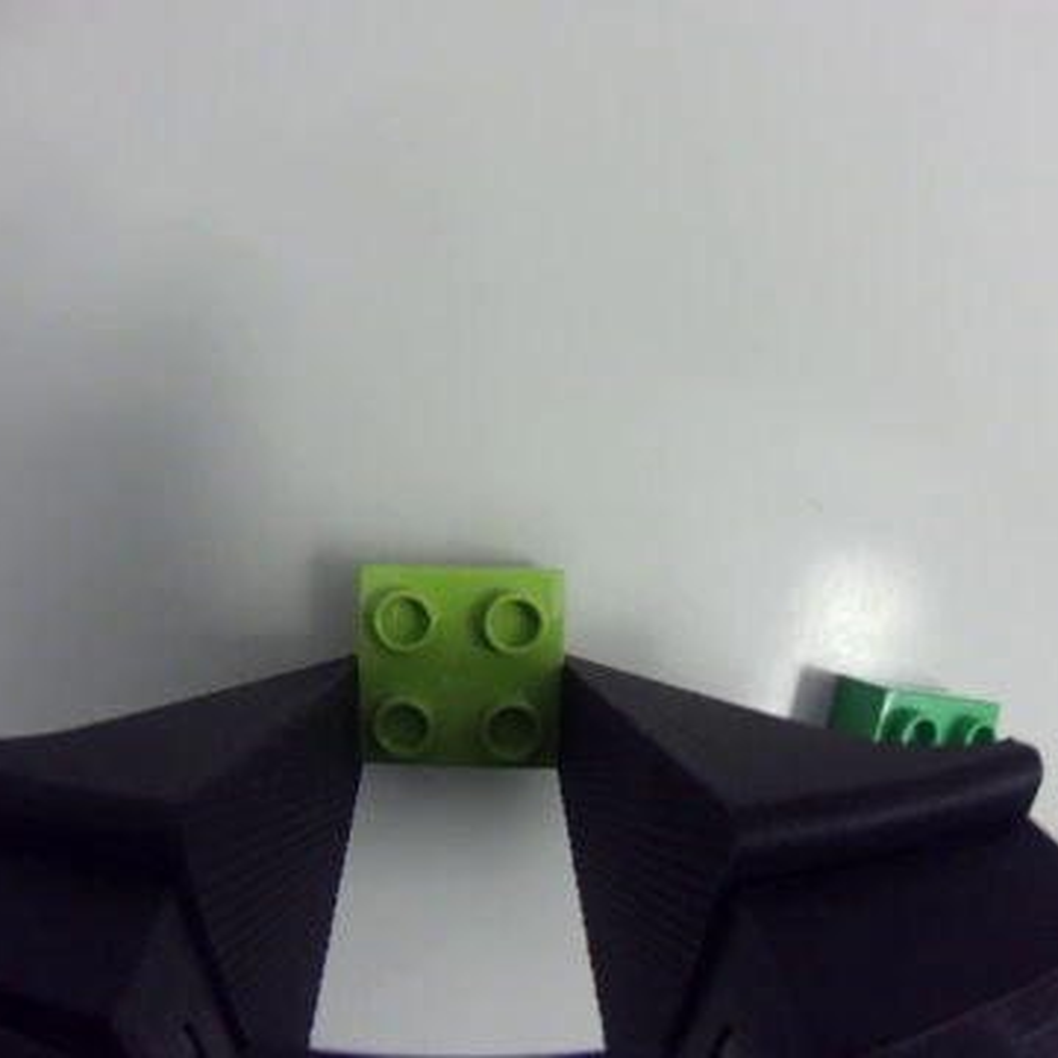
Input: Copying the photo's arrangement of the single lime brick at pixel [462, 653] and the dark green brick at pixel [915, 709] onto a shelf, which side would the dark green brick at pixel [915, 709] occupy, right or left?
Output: Right
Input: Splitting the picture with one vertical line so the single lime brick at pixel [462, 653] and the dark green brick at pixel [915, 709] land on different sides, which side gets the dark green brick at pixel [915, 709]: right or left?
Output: Right
